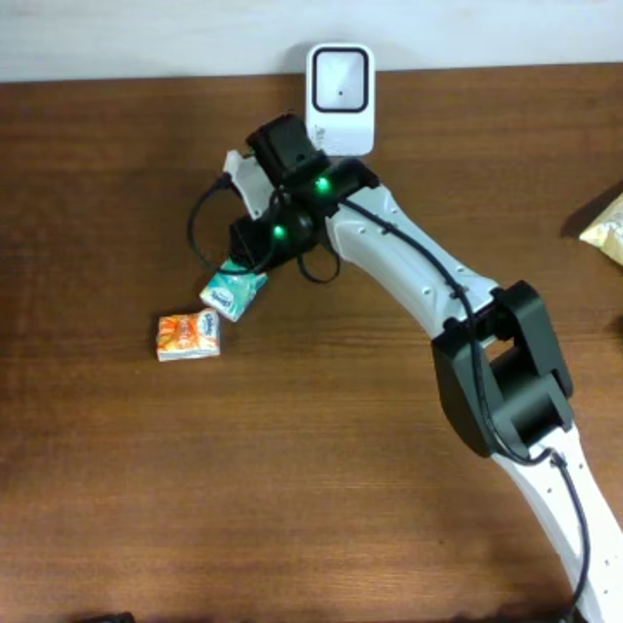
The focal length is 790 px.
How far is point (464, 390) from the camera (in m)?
0.594
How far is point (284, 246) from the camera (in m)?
0.860
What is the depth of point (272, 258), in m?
0.880
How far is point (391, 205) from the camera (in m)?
0.698
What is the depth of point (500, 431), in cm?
61.9
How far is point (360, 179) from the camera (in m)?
0.723
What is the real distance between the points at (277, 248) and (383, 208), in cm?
20.4
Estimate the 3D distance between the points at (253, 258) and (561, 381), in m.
0.375
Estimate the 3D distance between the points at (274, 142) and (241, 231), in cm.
12.7
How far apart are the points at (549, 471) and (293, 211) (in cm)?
32.2
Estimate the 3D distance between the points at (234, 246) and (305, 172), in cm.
18.8
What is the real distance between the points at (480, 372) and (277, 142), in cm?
32.3
